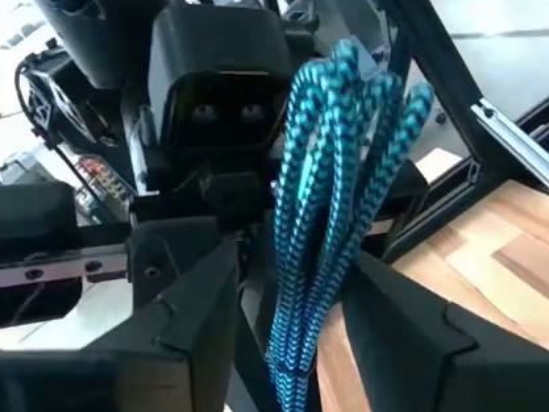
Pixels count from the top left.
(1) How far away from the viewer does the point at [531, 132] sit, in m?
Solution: 0.574
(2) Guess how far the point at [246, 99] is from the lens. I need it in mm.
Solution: 148
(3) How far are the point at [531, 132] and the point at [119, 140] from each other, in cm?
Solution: 54.2
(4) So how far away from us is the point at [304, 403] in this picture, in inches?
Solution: 4.8
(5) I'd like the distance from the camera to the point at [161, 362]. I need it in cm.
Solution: 4.3
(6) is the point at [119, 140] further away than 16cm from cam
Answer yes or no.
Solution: yes
